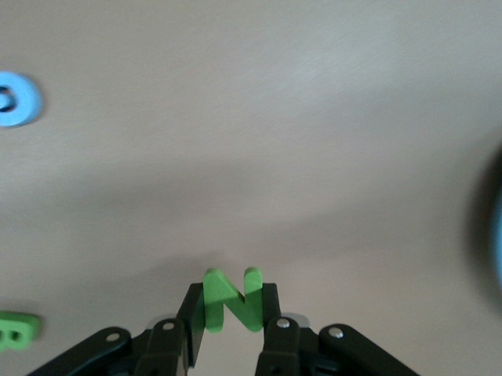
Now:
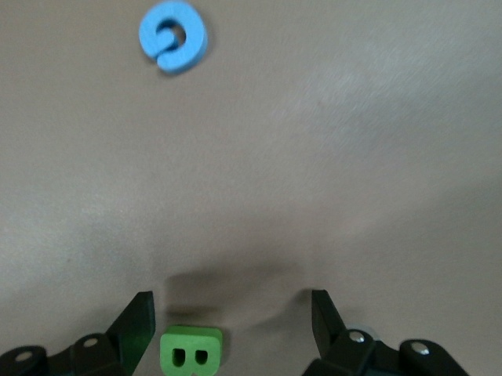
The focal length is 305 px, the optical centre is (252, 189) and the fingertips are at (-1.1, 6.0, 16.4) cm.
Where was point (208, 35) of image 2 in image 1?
[42, 101]
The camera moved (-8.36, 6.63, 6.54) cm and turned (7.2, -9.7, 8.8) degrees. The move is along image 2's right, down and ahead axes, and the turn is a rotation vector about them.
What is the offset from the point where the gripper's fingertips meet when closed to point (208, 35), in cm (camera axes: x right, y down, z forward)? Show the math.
In image 1: (42, 101)
Lens distortion: small
Without the rotation = (42, 101) rotated by (-7.2, 9.7, -8.8) degrees = (107, 173)
Disparity in y = 173 − 35 = 138 px
Pixels from centre = 173 − 189 = -16 px
Depth = (focal length × move down − pixels from centre × move ahead) / disparity = (305 × 6.63 − (-16) × 6.54) / 138 = (2022.15 − (-104.64)) / 138 = 2126.79 / 138 = 15.4 cm
Right of the camera = (x − centre x) × depth / focal length = (208 − 252) × 15.4 / 305 = -2.2 cm
Down from the camera = (y − centre y) × depth / focal length = (35 − 189) × 15.4 / 305 = -7.8 cm
From the fingertips = (right, down, depth) − fingertips = (-2.2, -7.8, 15.4) − (-1.1, 6.0, 16.4) = (-1.1, -13.8, -1.0) cm
Between the fingers? no
